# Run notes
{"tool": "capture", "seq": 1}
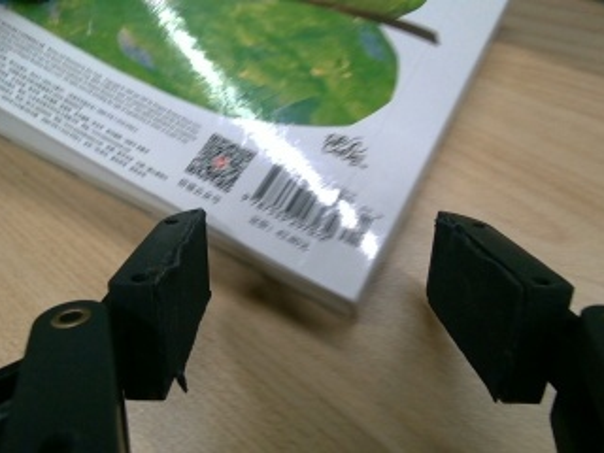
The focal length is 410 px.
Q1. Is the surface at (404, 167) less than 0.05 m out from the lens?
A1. nope

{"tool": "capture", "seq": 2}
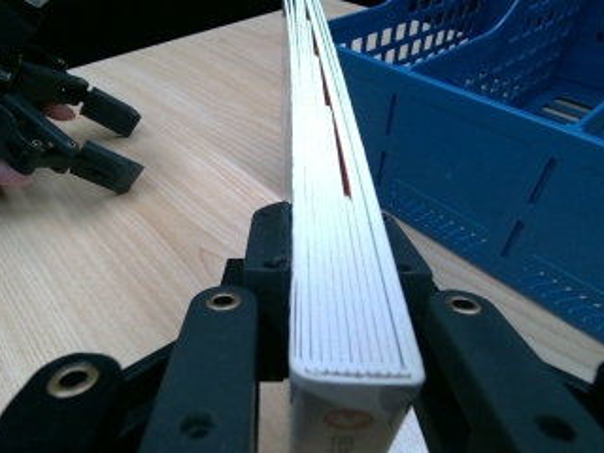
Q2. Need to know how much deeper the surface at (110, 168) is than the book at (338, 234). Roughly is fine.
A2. 0.17 m

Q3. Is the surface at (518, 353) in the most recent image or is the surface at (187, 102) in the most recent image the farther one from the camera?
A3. the surface at (187, 102) in the most recent image

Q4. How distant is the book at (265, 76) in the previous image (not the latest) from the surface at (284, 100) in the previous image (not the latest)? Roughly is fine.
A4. 0.01 m

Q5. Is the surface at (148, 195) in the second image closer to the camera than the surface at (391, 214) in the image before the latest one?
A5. nope

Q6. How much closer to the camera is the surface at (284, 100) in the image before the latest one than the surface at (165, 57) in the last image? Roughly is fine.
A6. 0.33 m

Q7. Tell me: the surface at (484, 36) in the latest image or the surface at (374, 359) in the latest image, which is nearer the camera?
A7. the surface at (374, 359) in the latest image

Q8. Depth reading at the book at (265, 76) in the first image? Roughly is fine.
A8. 0.13 m

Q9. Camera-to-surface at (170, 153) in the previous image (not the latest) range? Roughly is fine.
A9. 0.11 m

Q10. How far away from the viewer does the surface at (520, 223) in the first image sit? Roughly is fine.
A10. 0.12 m

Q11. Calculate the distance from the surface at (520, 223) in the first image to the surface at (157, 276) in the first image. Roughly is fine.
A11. 0.10 m

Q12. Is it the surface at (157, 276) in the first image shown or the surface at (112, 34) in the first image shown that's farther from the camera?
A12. the surface at (112, 34) in the first image shown

